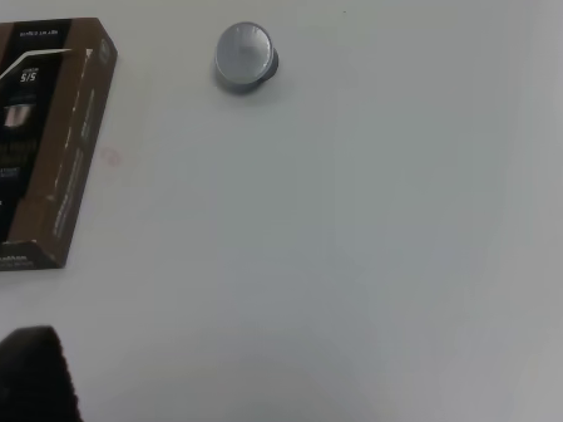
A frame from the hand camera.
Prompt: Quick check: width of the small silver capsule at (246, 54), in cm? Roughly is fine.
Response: Approximately 3 centimeters

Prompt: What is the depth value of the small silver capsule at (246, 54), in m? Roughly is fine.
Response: Approximately 0.42 meters

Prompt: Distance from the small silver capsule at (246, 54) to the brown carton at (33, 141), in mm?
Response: Approximately 117 millimeters

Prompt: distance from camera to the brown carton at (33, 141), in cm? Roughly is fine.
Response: Approximately 39 centimeters

